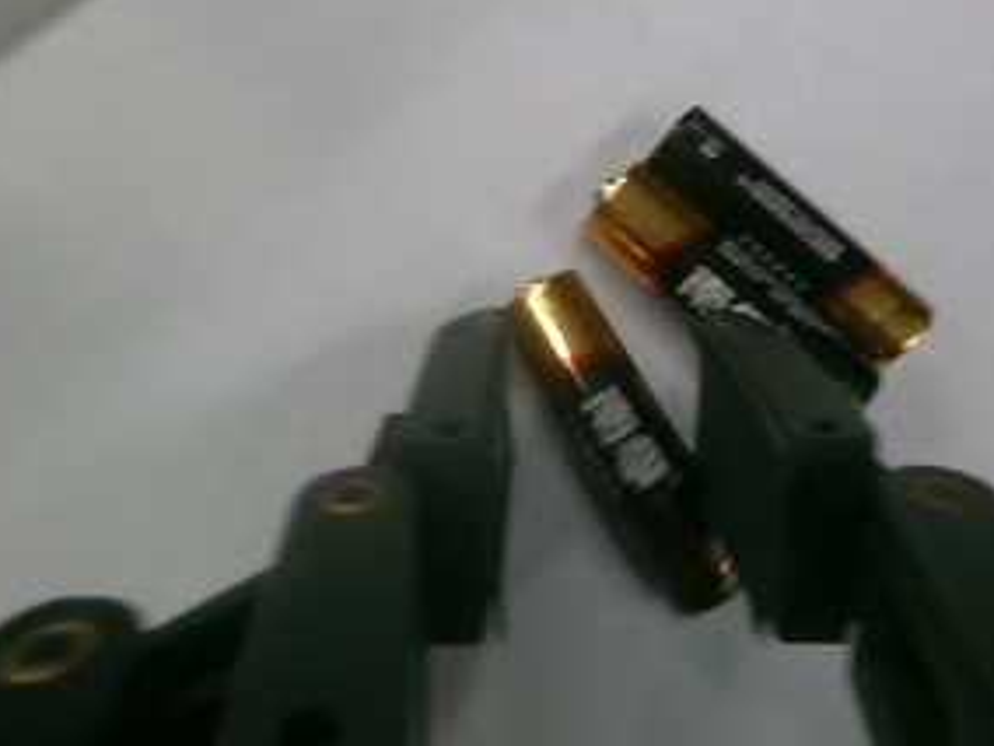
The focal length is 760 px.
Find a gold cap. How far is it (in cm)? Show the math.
Pixel: (869, 309)
Edges: (849, 284), (911, 346)
Span in the image = √((911 − 849)² + (346 − 284)²) = 88 px
Real span ≈ 1.4 cm
Distance = focal length × real span / span in the image = 760 × 1.4 / 88 = 12.1 cm
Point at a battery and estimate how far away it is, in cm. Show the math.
Pixel: (628, 453)
Edges: (579, 468), (668, 419)
Span in the image = √((668 − 579)² + (468 − 419)²) = 102 px
Real span ≈ 1.3 cm
Distance = focal length × real span / span in the image = 760 × 1.3 / 102 = 9.7 cm
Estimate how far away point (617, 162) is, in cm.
12.7
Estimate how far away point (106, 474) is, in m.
0.101
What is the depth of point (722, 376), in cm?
8.4
